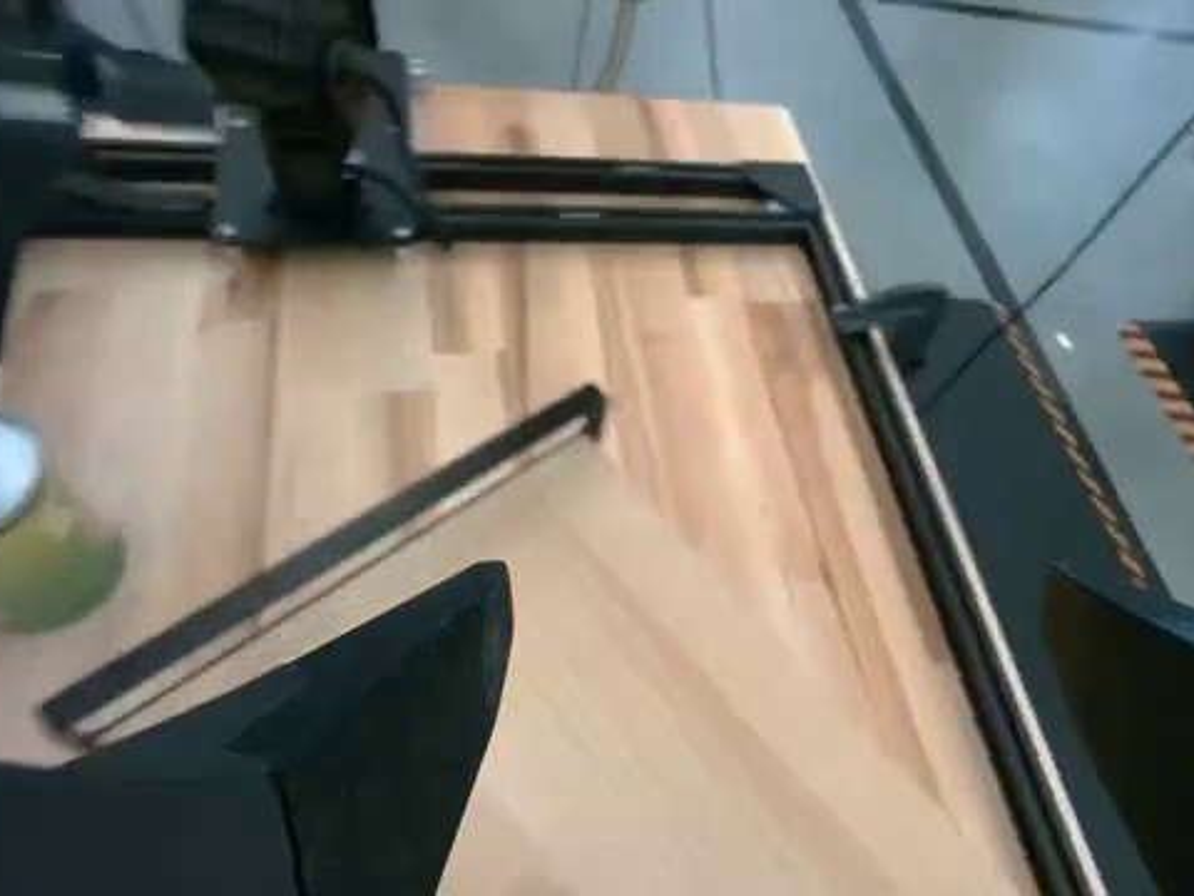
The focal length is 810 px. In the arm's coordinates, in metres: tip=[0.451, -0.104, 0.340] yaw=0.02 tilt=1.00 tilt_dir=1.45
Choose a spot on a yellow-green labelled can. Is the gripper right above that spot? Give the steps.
Yellow-green labelled can: pixel (26, 561)
Spot straight below the gripper: (614, 853)
Offset right in the image ≈ -0.258 m
Offset up in the image ≈ 0.116 m
Image right, in the arm's axes = (cos(yaw), sin(yaw)) = (cos(0.02), sin(0.02)) = (1.000, 0.020)
Image up, in the arm's axes = (-sin(yaw), cos(yaw)) = (-0.020, 1.000)
Move = offset right · image right + offset up · image up = -0.258 · (1.000, 0.020) + 0.116 · (-0.020, 1.000) = (-0.260, 0.111) m
Goal = tip + move = (0.451, -0.104) + (-0.260, 0.111) = (0.191, 0.007) m
Length of the move = √((-0.260)² + 0.111²) = 0.283 m
Lined up (within 0.02 m)? 0.283 ≥ 0.02, so no
